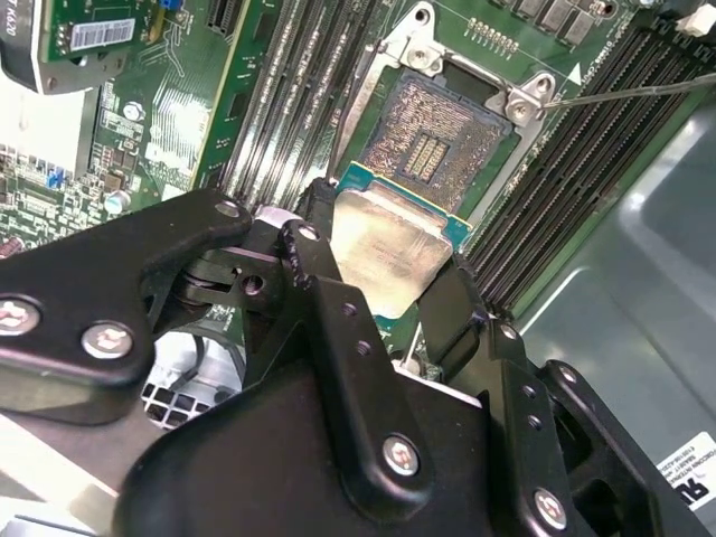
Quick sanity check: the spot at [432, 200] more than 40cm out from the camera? No
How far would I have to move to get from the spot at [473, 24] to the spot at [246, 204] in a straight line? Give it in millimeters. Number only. 120
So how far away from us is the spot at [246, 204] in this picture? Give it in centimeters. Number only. 20.4
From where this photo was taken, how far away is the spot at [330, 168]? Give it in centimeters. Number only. 19.5
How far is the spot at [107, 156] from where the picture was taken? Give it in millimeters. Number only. 196
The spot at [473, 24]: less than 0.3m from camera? Yes
